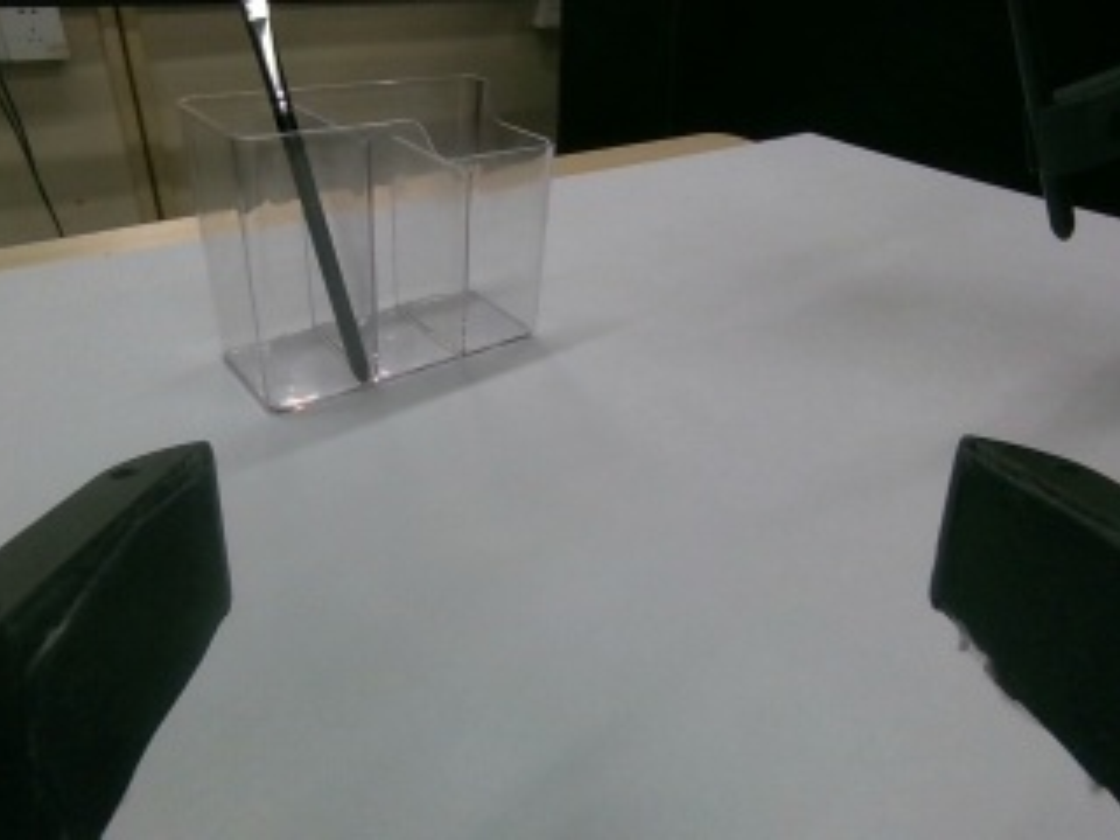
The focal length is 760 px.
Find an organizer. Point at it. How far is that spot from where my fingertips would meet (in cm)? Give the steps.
Where the fingertips would meet: pixel (570, 470), depth: about 11.4 cm
Organizer: pixel (428, 173), depth: about 26.8 cm
Forward = object depth - fingertip depth = 26.8 - 11.4 = 15.4 cm
Right of the fingertips: about -3.7 cm
Down from the fingertips: about -9.4 cm
Total distance = sqrt(forward^2 + right^2 + down^2) = sqrt(15.4^2 + (-3.7)^2 + (-9.4)^2) = 18.4 cm
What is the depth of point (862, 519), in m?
0.252
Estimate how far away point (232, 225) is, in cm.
24.8
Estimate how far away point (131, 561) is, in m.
0.069
